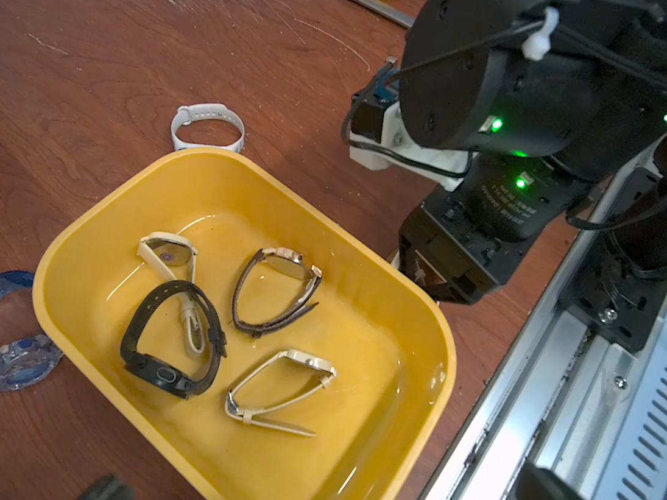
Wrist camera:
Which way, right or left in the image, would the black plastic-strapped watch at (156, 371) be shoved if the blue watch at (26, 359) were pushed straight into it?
right
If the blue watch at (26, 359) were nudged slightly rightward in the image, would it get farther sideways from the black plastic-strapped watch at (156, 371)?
no
